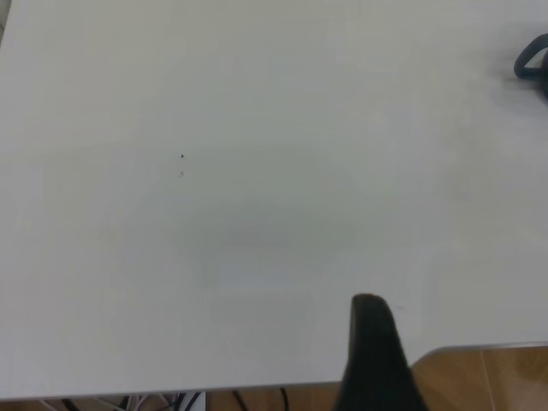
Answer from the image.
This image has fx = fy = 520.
Q: please estimate depth for the wooden floor near x=488, y=380
Give it in inches. No need to be exact.
A: 49
Q: Estimate the distance between the camera and the spot at pixel x=32, y=205. Give it in inches. No need to be exact.
A: 21
Q: Checking: how far is the spot at pixel x=440, y=312 from my camera right now, in inches? No need to be exact.
A: 19
Q: For the spot at pixel x=63, y=26 and the spot at pixel x=36, y=394, whose distance to the camera is larger?
A: spot at pixel x=63, y=26
Q: Now determine: the spot at pixel x=241, y=378 or the spot at pixel x=23, y=137, which is farther from the camera?
A: spot at pixel x=23, y=137
Q: Camera-to-spot at pixel x=397, y=214 range, in inches? No need to be exact.
A: 21
